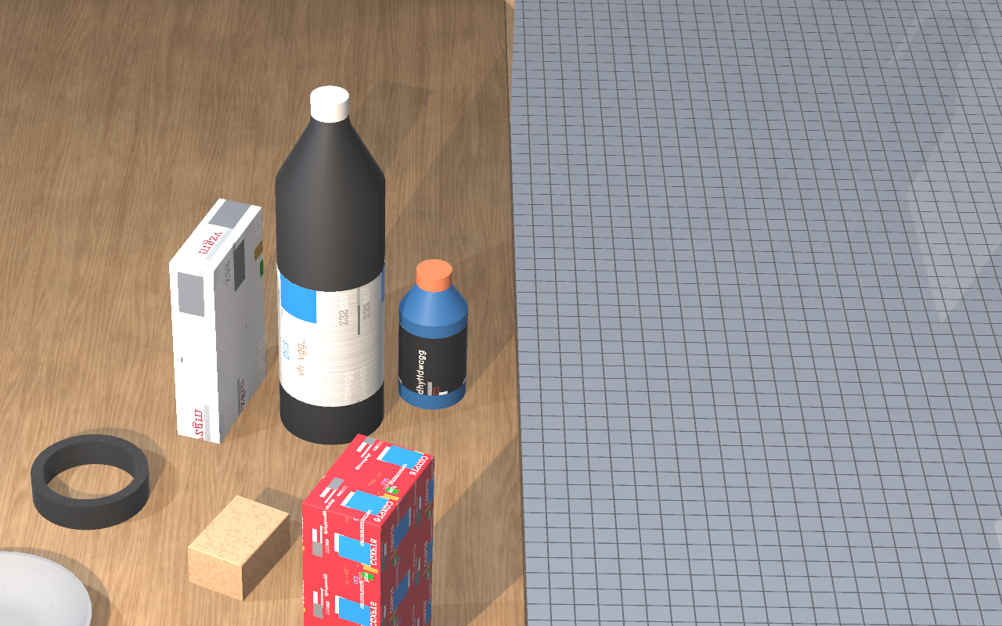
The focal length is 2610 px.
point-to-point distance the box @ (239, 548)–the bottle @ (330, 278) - 0.2 m
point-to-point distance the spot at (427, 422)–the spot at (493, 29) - 0.7 m
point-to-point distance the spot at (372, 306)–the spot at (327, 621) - 0.3 m
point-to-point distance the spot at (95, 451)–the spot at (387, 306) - 0.3 m
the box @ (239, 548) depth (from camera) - 2.0 m
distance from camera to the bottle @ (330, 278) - 2.1 m
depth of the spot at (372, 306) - 2.1 m
